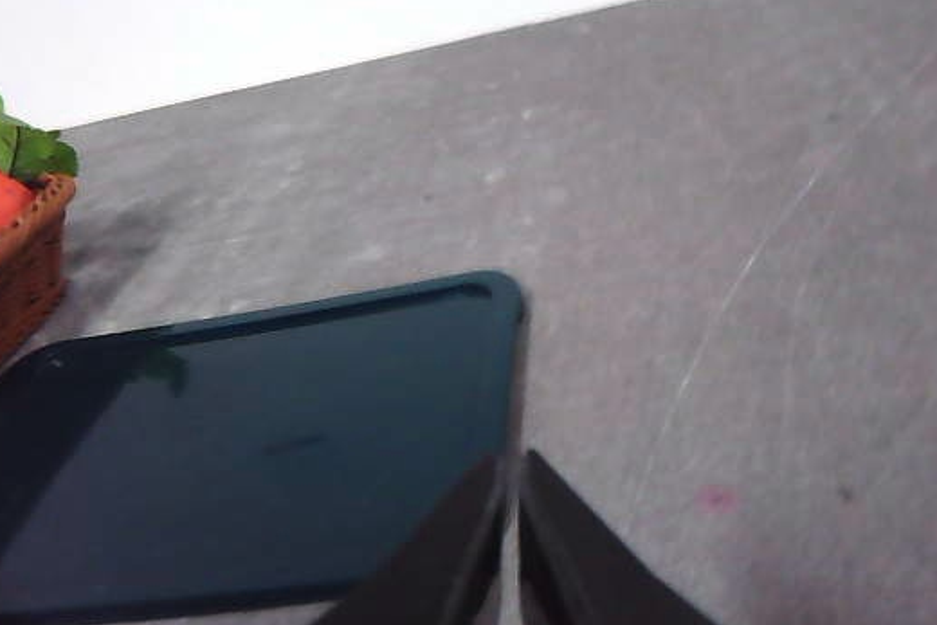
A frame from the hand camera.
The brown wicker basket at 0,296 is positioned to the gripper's left.
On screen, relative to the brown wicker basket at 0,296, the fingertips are lower.
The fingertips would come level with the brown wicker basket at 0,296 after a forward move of 0.285 m.
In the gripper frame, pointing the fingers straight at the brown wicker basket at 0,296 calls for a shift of 0.260 m left and 0.087 m down.
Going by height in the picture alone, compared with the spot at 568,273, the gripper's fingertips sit lower.
